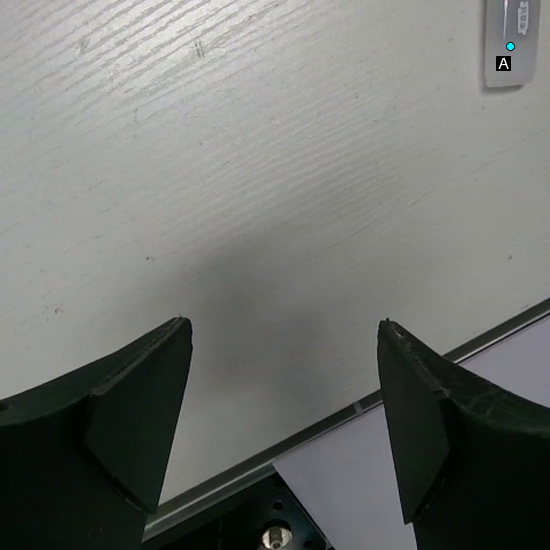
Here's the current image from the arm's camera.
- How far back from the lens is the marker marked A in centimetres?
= 20.2
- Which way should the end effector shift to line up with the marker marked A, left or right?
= right
